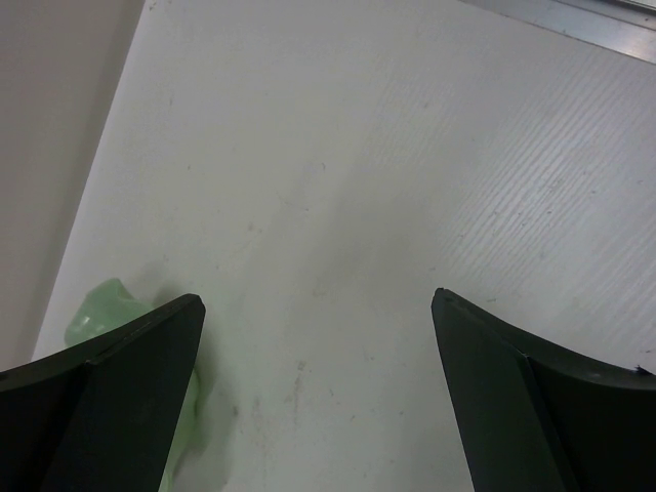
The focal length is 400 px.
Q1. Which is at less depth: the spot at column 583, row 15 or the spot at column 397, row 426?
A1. The spot at column 583, row 15.

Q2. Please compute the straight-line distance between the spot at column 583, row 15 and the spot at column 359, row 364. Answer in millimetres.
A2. Close to 253 millimeters.

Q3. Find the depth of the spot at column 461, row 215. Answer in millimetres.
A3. Maybe 252 millimeters.

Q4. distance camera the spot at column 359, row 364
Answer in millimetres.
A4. The depth is 293 millimeters.

